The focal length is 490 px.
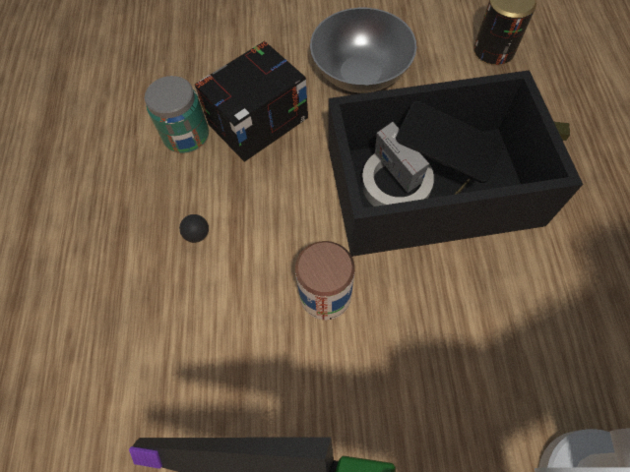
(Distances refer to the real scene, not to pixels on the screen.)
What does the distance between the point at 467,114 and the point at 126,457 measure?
68.6cm

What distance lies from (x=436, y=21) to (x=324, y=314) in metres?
0.628

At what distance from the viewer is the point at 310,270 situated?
59.6 cm

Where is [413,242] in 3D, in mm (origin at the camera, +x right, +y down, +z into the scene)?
(145, 9, 711)

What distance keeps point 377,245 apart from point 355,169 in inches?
5.91

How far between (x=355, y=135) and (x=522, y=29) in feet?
1.109

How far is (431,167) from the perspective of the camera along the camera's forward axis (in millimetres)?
783

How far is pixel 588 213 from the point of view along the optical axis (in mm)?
743

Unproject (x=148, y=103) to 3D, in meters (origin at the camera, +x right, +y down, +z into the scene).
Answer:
(-0.250, -0.198, 0.727)

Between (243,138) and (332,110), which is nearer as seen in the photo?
(332,110)

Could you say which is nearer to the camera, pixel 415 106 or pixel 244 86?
pixel 415 106

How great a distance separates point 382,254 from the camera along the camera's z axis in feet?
2.370

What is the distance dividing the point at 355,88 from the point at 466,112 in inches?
7.09

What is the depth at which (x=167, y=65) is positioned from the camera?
900 mm

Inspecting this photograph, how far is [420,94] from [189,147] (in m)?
0.375

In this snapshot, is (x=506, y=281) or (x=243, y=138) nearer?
(x=506, y=281)

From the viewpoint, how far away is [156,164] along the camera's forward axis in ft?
2.636

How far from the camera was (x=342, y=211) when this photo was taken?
74.7 cm

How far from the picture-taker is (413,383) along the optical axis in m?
0.640

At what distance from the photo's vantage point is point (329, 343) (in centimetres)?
66.6

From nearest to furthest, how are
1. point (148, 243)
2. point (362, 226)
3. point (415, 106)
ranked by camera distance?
point (362, 226) < point (415, 106) < point (148, 243)

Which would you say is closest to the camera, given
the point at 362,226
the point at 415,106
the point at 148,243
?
the point at 362,226

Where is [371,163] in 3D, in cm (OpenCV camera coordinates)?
(8.9, -11.3, 76.1)
